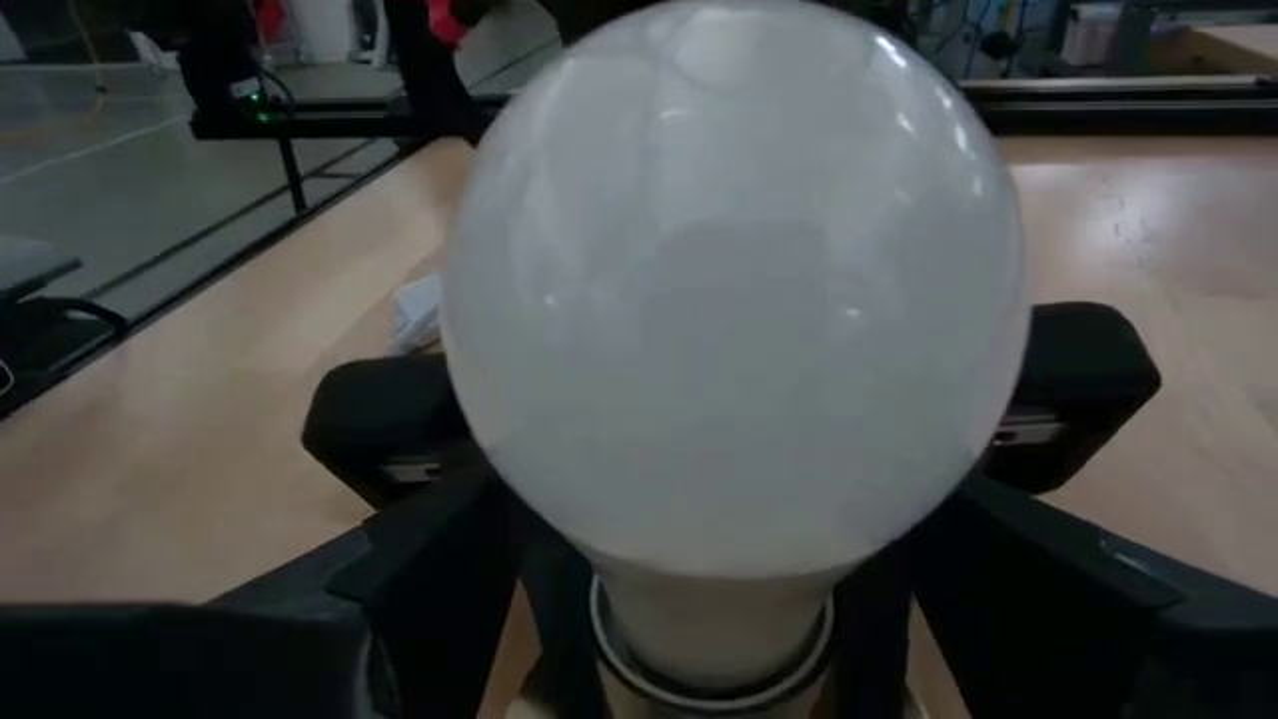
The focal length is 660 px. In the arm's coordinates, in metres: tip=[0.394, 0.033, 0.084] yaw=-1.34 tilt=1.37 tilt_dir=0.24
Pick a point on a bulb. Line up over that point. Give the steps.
Bulb: at (737, 300)
Spot straight below the gripper: below the image
Offset right in the image: about 0.000 m
Offset up in the image: about -0.031 m (measured in the arm's xy plane; from this camera angle, the point appears above the landing spot)
Image right, in the arm's axes = (cos(yaw), sin(yaw)) = (cos(-1.34), sin(-1.34)) = (0.229, -0.973)
Image up, in the arm's axes = (-sin(yaw), cos(yaw)) = (0.973, 0.229)
Move = offset right * image right + offset up * image up = 0.000 * (0.229, -0.973) + (-0.031) * (0.973, 0.229) = (-0.030, -0.007) m
Goal = tip + move = (0.394, 0.033) + (-0.030, -0.007) = (0.364, 0.026) m
Distance to move = sqrt((-0.030)^2 + (-0.007)^2) = 0.031 m
Lined up before the move (within 0.02 m)? 0.031 >= 0.02, so no
